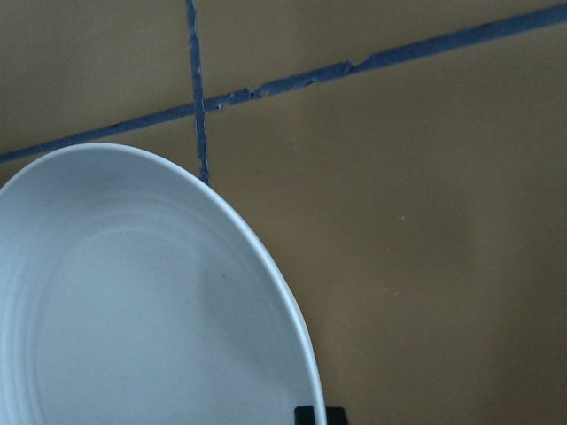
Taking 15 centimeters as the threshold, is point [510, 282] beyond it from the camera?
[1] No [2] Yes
[2]
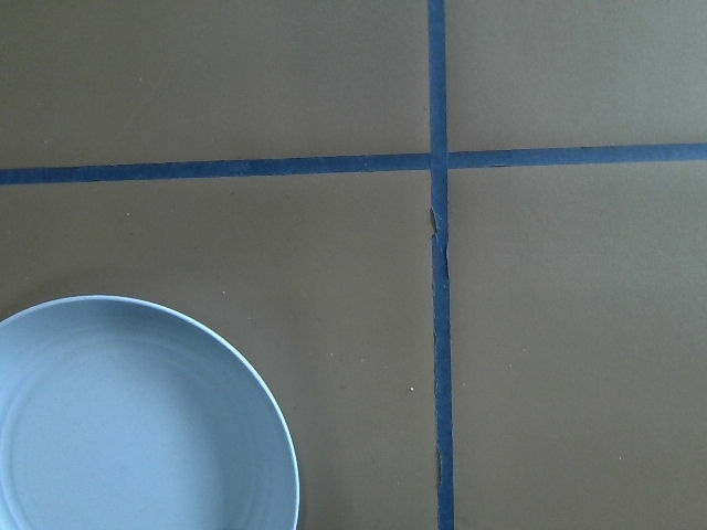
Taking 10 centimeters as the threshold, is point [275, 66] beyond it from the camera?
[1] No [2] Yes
[2]
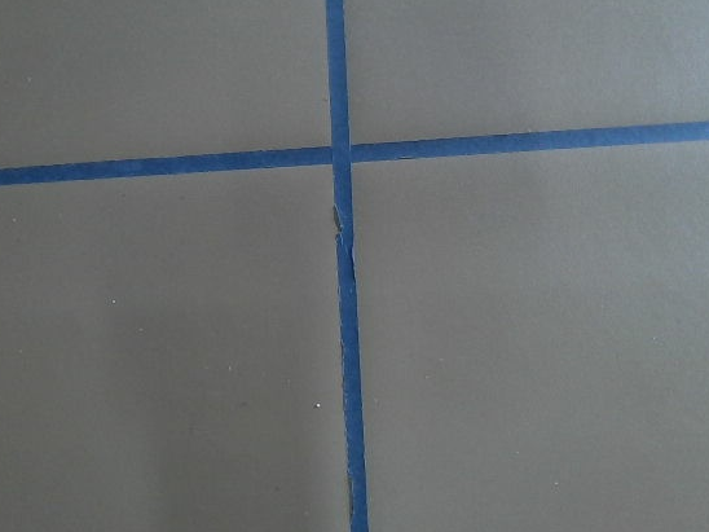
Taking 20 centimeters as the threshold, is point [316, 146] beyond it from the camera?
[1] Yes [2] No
[1]
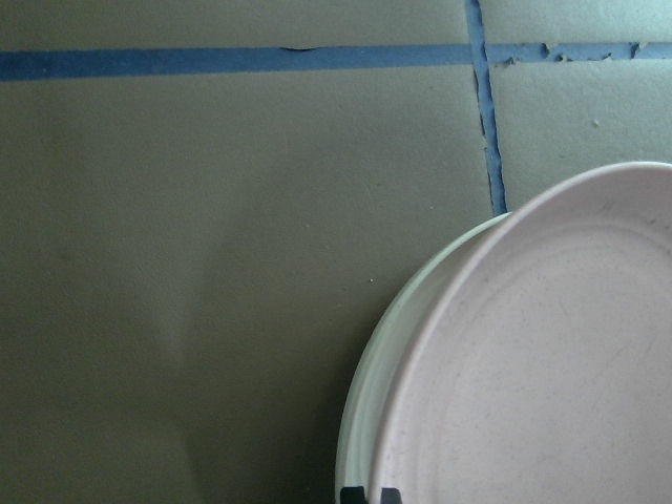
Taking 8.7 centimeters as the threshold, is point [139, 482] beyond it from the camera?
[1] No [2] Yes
[2]
